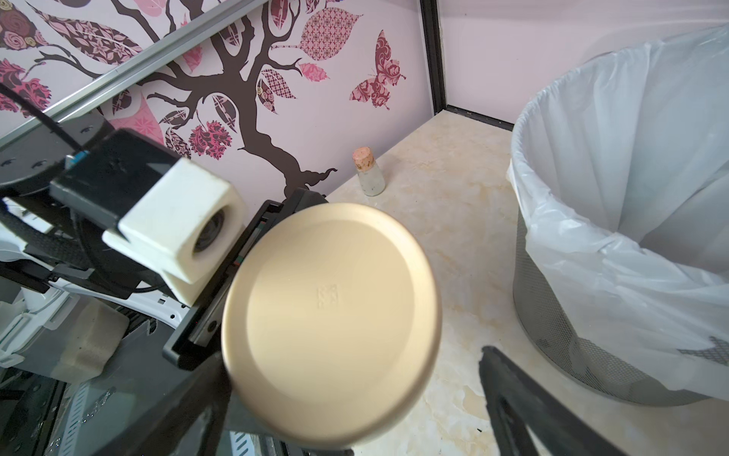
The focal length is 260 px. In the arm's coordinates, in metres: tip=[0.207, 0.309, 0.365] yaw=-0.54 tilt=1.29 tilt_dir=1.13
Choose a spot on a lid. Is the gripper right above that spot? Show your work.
Lid: at (331, 319)
Where the gripper would land: (357, 365)
Offset right in the picture ≈ -0.004 m
Offset up in the picture ≈ 0.008 m
Picture right, in the arm's axes = (cos(yaw), sin(yaw)) = (cos(-0.54), sin(-0.54)) = (0.858, -0.514)
Picture up, in the arm's axes = (-sin(yaw), cos(yaw)) = (0.514, 0.858)
Move = offset right * picture right + offset up * picture up = -0.004 * (0.858, -0.514) + 0.008 * (0.514, 0.858) = (0.001, 0.009) m
Goal = tip + move = (0.207, 0.309) + (0.001, 0.009) = (0.208, 0.318) m
Distance to move = sqrt(0.001^2 + 0.009^2) = 0.009 m
Lined up (within 0.02 m)? 0.009 < 0.02, so yes
